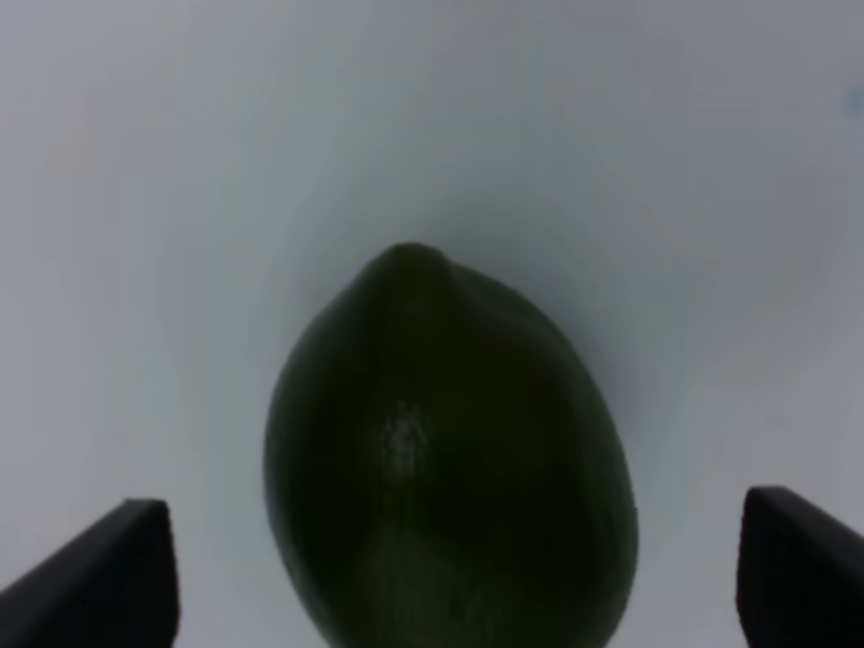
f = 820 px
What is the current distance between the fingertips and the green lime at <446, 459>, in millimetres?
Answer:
11
